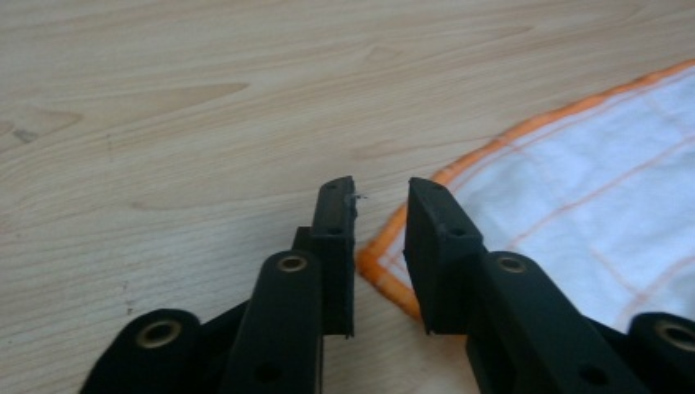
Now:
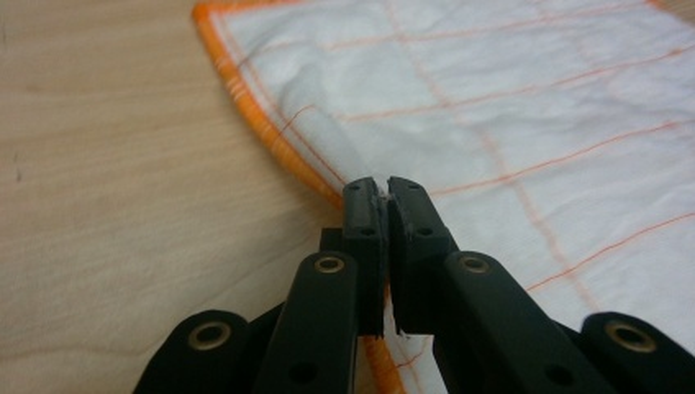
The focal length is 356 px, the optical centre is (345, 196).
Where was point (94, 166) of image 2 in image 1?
[206, 289]
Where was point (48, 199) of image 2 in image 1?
hidden
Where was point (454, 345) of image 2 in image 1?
on the gripper
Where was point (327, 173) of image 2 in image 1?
hidden
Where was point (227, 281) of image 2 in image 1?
out of view
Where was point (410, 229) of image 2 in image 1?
on the gripper
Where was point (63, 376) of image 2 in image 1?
out of view
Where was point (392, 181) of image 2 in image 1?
on the gripper
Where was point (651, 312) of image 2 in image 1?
out of view
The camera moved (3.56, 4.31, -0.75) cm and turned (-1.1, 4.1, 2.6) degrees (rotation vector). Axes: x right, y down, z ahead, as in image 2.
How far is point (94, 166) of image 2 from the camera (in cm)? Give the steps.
Same point in image 1: (206, 289)
Lens distortion: small
With the camera's turn undone = (206, 289) rotated by (1.1, -4.1, -2.6) degrees = (181, 291)
Shift in y = 291 - 166 = 125 px
Pixels from centre = 291 - 196 = 95 px
Depth = (focal length * move down - pixels from centre * move ahead) / shift = (356 * 4.31 - 95 * (-0.75)) / 125 = (1534.36 - (-71.25)) / 125 = 1605.61 / 125 = 12.8 cm
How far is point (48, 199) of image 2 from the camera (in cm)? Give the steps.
Same point in image 1: hidden, so can't triangulate
Depth ~ 12.0 cm
